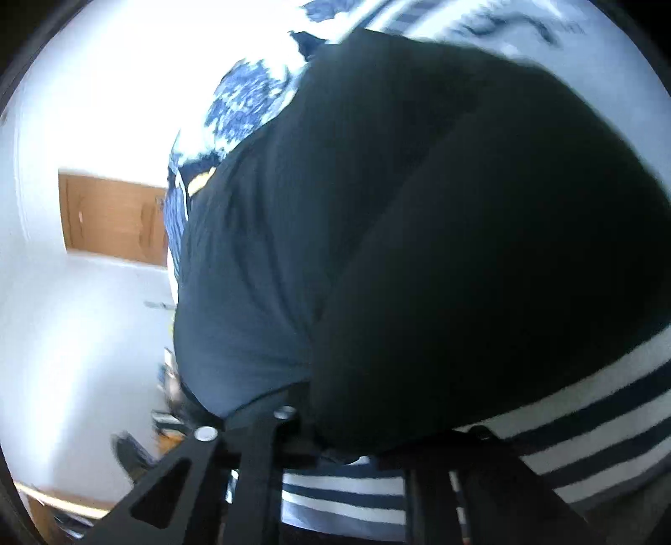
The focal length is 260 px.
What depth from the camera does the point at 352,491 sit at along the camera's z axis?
138 mm

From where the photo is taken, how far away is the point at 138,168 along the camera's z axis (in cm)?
140.7

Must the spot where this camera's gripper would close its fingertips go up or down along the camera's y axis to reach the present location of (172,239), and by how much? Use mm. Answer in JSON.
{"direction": "up", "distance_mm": 271}

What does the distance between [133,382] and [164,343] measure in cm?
49.1

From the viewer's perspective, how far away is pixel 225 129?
64.7 cm

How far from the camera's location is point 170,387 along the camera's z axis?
1.43 meters

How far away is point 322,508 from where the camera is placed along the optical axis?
6.25 inches

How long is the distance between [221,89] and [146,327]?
7.065 ft

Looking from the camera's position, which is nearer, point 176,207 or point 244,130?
point 244,130

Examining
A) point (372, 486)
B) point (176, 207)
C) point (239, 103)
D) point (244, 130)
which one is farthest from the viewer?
point (176, 207)

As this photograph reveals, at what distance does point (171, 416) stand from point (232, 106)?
5.446 feet

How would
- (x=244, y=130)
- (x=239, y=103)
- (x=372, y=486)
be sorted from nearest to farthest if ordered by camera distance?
(x=372, y=486) → (x=239, y=103) → (x=244, y=130)

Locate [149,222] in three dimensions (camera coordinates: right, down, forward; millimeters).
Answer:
(-1761, -681, 1845)

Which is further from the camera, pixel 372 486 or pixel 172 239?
pixel 172 239

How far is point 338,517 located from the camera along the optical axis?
0.467 feet

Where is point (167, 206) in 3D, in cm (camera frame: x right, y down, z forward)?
(-73.6, -38.3, 87.8)

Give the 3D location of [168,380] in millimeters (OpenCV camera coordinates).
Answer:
(-1199, 597, 1449)

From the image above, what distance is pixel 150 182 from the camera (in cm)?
155.5

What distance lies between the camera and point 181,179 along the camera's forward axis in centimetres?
80.8

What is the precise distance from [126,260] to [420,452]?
308.5 cm

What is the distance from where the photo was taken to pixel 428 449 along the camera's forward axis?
6.9 centimetres

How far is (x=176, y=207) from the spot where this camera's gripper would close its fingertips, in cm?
103.2

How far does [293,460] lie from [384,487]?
3.33 inches

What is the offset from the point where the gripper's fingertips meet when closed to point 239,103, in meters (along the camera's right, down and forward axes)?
(-0.301, -0.611, 0.438)

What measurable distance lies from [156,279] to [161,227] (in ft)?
1.96
